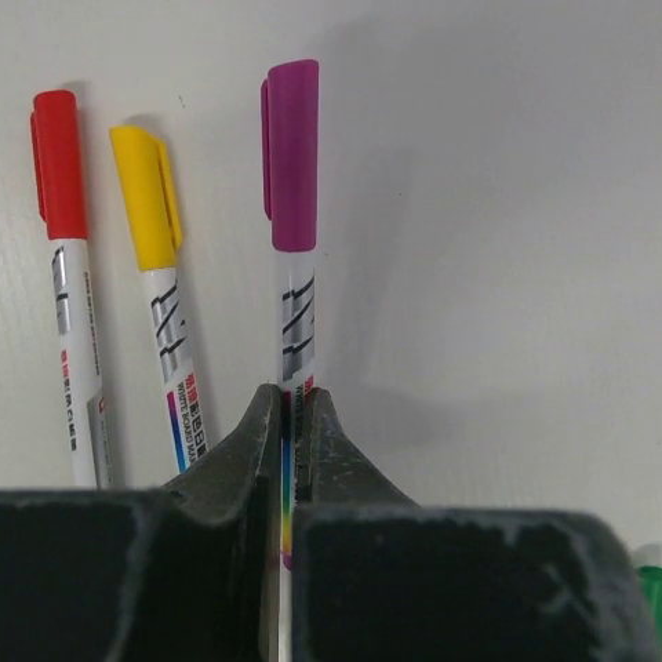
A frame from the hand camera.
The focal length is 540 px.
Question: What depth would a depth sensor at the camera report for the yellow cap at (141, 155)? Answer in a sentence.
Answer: From the lens, the yellow cap at (141, 155) is about 15.4 centimeters away.

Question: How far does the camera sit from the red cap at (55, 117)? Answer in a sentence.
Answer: The z-distance from the camera to the red cap at (55, 117) is 15.1 centimeters.

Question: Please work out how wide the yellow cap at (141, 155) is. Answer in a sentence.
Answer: Measured across, the yellow cap at (141, 155) comes to 1.4 centimeters.

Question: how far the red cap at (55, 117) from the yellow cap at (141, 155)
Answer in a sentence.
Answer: As the crow flies, the red cap at (55, 117) to the yellow cap at (141, 155) is 2.6 centimeters.

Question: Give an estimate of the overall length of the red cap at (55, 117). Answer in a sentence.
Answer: Along its longest axis, the red cap at (55, 117) measures 4.1 centimeters.

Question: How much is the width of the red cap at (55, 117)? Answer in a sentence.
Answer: The red cap at (55, 117) has a width of 1.2 centimeters.

